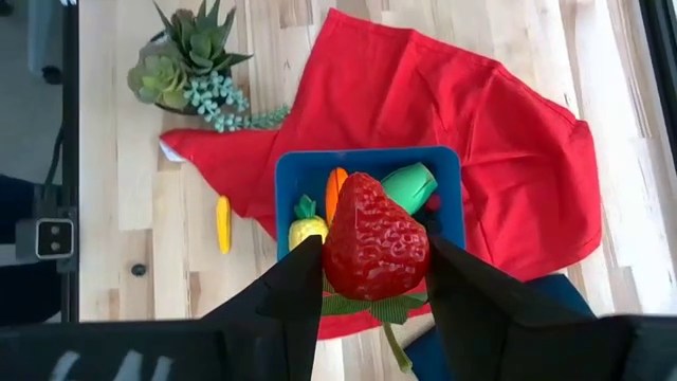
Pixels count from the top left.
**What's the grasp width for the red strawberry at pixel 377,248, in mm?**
29mm.

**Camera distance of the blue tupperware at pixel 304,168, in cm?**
40.0cm.

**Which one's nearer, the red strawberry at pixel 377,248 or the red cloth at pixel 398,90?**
The red strawberry.

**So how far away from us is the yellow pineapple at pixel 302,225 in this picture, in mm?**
363mm.

